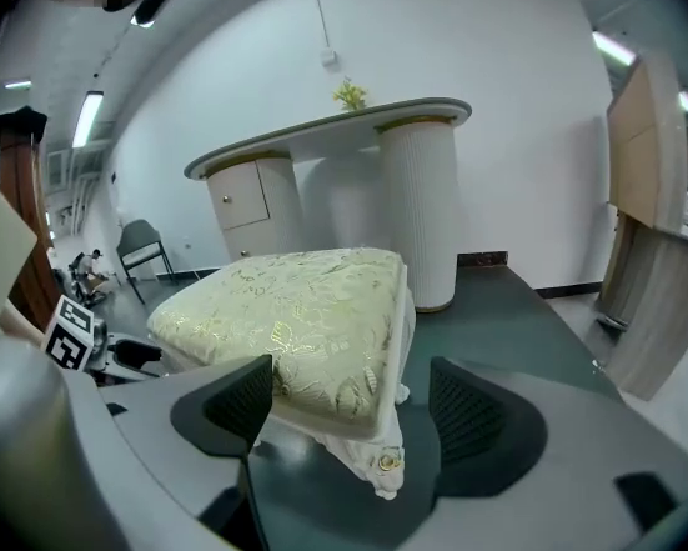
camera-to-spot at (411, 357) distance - 0.549 m
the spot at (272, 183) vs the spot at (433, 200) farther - The spot at (272, 183)
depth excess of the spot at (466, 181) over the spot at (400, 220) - 0.160 m
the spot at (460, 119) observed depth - 0.433 m
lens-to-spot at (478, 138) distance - 0.687 m
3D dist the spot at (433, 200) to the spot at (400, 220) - 0.139 m
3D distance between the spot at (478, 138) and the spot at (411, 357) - 1.066 m
